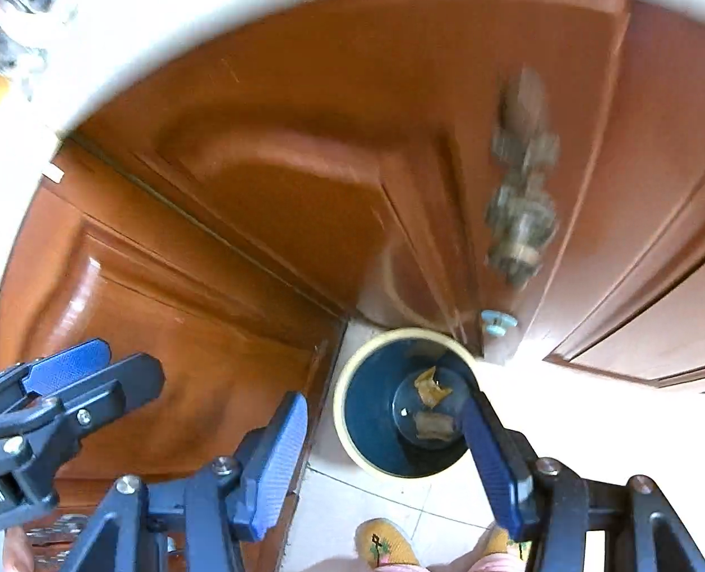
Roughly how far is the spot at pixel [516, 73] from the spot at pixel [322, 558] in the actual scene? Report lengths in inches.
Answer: 33.5 inches.
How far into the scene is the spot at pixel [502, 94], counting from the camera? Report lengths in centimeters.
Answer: 8.2 centimeters.
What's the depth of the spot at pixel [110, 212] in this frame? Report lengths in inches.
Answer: 9.3 inches.
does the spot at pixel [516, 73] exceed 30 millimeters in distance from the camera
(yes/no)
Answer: Yes.
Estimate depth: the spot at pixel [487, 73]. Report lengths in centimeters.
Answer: 7.6 centimeters.
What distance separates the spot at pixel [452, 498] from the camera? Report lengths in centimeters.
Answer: 55.9 centimeters.
